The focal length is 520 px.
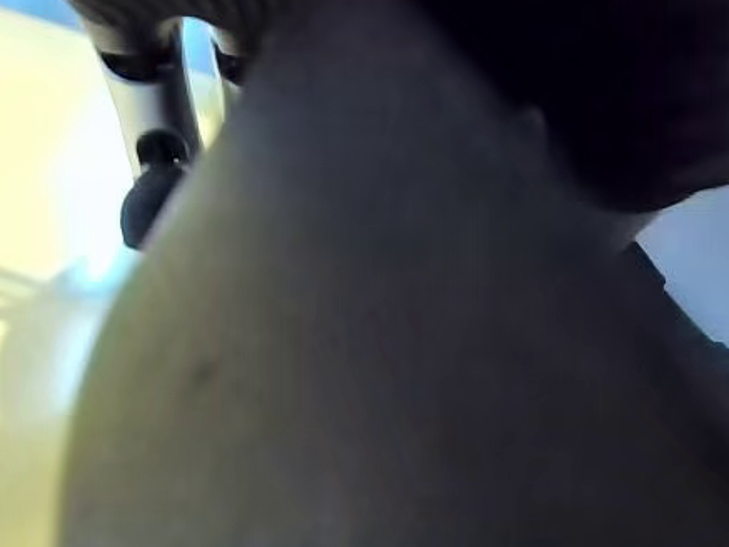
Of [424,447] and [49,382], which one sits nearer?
[424,447]

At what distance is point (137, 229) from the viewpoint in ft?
0.250

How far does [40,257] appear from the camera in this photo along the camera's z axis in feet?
0.275

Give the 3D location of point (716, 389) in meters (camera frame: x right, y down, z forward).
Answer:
(0.034, 0.011, 0.052)

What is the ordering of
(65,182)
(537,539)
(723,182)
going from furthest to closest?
(65,182)
(723,182)
(537,539)

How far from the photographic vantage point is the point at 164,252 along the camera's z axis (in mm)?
60

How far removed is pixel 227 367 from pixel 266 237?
14mm

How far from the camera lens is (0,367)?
0.211 feet

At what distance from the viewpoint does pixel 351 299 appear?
51 mm

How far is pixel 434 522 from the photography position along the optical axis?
0.043 meters

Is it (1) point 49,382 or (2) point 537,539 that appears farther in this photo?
(1) point 49,382

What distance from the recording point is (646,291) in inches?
2.23

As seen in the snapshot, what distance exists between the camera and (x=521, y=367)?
4.7 cm

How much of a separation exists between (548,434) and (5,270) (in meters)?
0.082

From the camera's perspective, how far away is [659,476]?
4.4 cm

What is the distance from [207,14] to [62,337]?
0.049 metres

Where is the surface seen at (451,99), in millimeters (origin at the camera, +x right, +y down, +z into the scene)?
(8, -17, 55)

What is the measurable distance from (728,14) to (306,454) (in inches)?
1.98

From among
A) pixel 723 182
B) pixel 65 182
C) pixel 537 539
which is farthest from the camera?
pixel 65 182

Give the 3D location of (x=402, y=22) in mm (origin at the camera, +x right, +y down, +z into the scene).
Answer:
(3, -24, 53)
